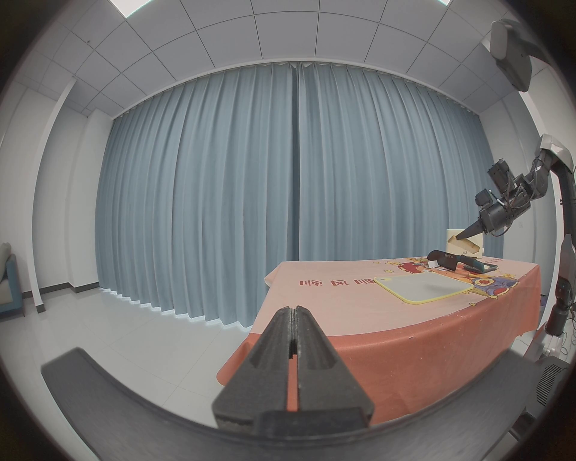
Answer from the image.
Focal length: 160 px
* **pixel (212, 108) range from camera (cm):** 127
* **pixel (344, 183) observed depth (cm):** 123
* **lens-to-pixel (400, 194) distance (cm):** 120
